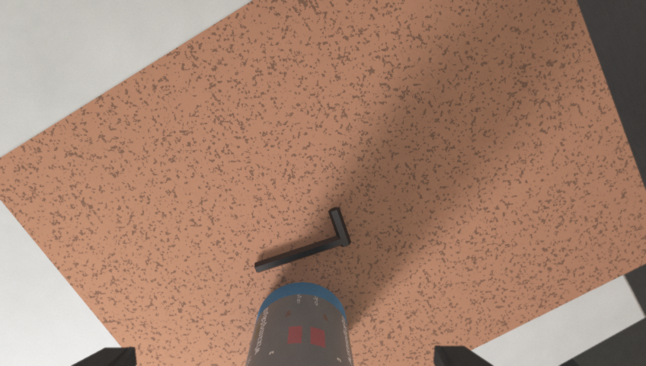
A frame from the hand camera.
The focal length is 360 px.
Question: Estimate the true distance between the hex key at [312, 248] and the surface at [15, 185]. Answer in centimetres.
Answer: 18 cm

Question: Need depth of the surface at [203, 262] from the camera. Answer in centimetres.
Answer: 23 cm

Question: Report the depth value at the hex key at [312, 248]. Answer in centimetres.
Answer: 23 cm

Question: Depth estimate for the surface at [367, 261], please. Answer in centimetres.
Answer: 24 cm

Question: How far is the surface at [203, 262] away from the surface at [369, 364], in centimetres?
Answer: 13 cm

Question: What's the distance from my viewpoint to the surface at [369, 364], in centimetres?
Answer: 25 cm

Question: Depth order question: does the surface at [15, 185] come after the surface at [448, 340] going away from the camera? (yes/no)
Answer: No

